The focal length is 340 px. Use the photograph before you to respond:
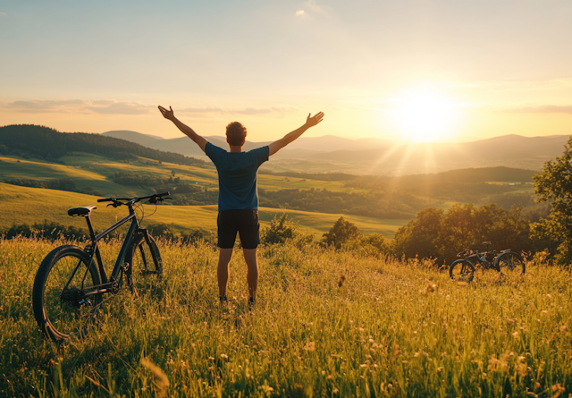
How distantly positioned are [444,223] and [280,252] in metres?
40.3

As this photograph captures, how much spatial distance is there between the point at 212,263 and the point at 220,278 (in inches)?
93.9

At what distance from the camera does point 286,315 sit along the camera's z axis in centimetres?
420

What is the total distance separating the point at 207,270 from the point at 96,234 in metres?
2.56

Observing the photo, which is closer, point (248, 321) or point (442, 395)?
point (442, 395)

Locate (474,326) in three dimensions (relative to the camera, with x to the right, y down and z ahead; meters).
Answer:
(2.01, 1.35, 3.61)

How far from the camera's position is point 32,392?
289 cm

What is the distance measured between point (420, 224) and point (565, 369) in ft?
150

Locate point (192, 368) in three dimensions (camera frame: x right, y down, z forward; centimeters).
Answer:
(-81, 147, 294)

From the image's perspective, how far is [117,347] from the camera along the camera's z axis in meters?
3.34

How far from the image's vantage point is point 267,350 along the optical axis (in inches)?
127

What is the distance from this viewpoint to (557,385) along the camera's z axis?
2197 mm

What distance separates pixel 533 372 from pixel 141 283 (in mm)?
5355

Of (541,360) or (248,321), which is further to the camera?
(248,321)

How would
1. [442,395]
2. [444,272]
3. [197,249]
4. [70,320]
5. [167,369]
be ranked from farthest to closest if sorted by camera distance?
[444,272] → [197,249] → [70,320] → [167,369] → [442,395]

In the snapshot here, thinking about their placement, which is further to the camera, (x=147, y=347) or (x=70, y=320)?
(x=70, y=320)

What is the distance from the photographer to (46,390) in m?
2.88

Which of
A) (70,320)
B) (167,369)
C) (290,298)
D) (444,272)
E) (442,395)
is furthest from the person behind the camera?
(444,272)

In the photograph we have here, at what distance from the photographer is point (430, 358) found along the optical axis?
9.17 ft

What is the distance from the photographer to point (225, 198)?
5.02 metres

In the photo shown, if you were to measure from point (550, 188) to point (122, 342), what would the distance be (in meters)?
32.9

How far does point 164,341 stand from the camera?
3.39 meters

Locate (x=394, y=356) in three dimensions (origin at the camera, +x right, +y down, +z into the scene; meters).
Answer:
(0.82, 1.18, 2.55)
